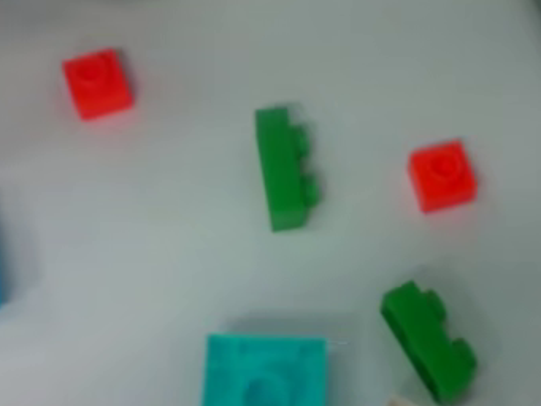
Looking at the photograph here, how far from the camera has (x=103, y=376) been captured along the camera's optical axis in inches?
10.33

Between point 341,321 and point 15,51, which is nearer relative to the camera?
point 341,321

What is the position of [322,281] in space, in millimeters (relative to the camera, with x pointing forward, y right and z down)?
(269, 15, 22)

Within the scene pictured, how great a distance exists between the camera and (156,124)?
11.47 inches

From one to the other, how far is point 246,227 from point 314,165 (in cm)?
2.8

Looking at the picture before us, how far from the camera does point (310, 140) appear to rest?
0.29 m

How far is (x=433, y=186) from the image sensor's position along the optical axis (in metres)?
0.27

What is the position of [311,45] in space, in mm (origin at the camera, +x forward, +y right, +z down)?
(299, 13, -48)

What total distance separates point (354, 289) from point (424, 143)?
1.98 inches

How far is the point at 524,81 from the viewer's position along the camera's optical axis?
29.0cm

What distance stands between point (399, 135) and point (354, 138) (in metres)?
0.01

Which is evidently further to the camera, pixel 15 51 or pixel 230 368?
pixel 15 51

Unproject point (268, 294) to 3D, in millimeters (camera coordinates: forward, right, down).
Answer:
(269, -1, 26)

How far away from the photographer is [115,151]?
289 mm

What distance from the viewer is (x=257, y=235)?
27.6cm

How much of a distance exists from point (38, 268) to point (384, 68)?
0.12 metres

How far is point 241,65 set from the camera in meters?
0.30

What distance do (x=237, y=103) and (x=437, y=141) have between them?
0.06 m

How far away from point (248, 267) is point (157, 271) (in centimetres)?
2.5

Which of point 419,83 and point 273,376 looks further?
point 419,83

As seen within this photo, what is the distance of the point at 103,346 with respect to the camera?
0.872 feet
